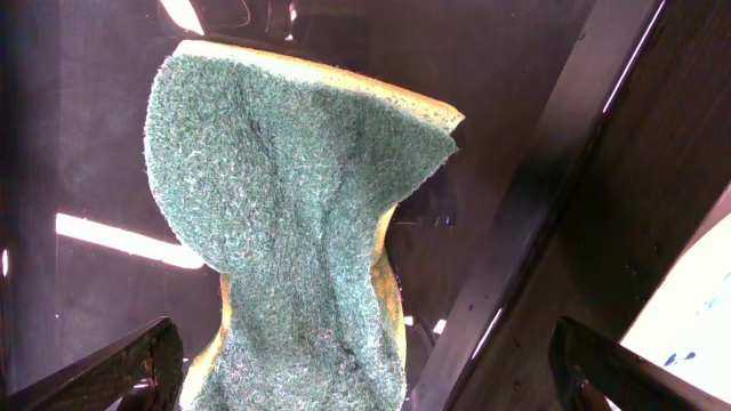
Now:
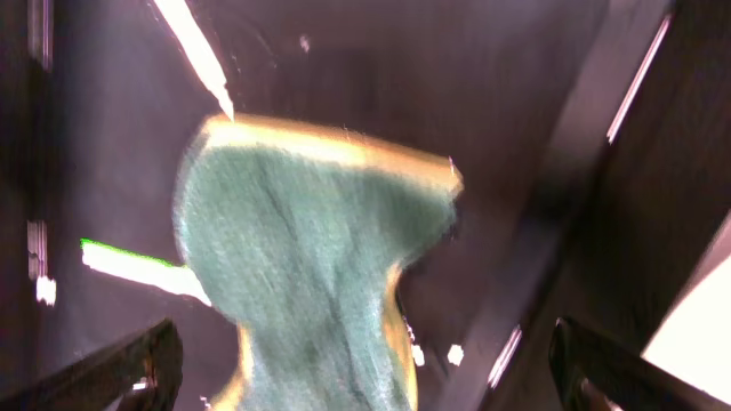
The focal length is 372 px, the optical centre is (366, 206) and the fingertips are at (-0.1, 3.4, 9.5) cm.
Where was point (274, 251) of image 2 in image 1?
[252, 181]
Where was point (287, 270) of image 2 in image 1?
[266, 203]
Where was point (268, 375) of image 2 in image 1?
[250, 322]
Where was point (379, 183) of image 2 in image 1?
[372, 105]
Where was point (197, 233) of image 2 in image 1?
[162, 157]
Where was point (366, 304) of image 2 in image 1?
[354, 243]
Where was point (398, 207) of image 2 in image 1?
[392, 133]
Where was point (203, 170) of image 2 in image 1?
[168, 81]
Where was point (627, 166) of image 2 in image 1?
[622, 139]
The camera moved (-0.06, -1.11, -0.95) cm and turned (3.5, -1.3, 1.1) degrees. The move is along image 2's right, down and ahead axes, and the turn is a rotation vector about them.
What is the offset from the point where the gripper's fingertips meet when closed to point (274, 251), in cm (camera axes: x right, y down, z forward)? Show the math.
In image 1: (252, 181)
Lens distortion: small
With the camera's turn undone = (252, 181) rotated by (-3.5, 1.3, -1.1) degrees = (261, 206)
Shift in y = 206 - 251 = -45 px
Pixels from centre = 206 - 206 = 0 px
Depth = (focal length * move down - pixels from centre * move ahead) / shift = (372 * (-1.11) - 0 * (-0.95)) / (-45) = (-412.92 - 0) / (-45) = -412.92 / (-45) = 9.2 cm
Right of the camera = (x - centre x) * depth / focal length = (274 - 366) * 9.2 / 372 = -2.3 cm
Down from the camera = (y - centre y) * depth / focal length = (251 - 206) * 9.2 / 372 = 1.1 cm
Offset = (right, down, depth) - fingertips = (-2.3, 1.1, 9.2) - (-0.1, 3.4, 9.5) = (-2.2, -2.3, -0.3) cm
Between the fingers? no
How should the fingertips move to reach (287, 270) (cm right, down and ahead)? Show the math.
In image 1: (266, 203)
Lens distortion: small
With the camera's turn undone = (266, 203) rotated by (-3.5, 1.3, -1.1) degrees = (275, 228)
Shift in y = 228 - 270 = -42 px
Pixels from centre = 228 - 206 = 22 px
Depth = (focal length * move down - pixels from centre * move ahead) / shift = (372 * (-1.11) - 22 * (-0.95)) / (-42) = (-412.92 - (-20.9)) / (-42) = -392.02 / (-42) = 9.3 cm
Right of the camera = (x - centre x) * depth / focal length = (287 - 366) * 9.3 / 372 = -2.0 cm
Down from the camera = (y - centre y) * depth / focal length = (270 - 206) * 9.3 / 372 = 1.6 cm
Offset = (right, down, depth) - fingertips = (-2.0, 1.6, 9.3) - (-0.1, 3.4, 9.5) = (-1.9, -1.8, -0.2) cm
Between the fingers? maybe
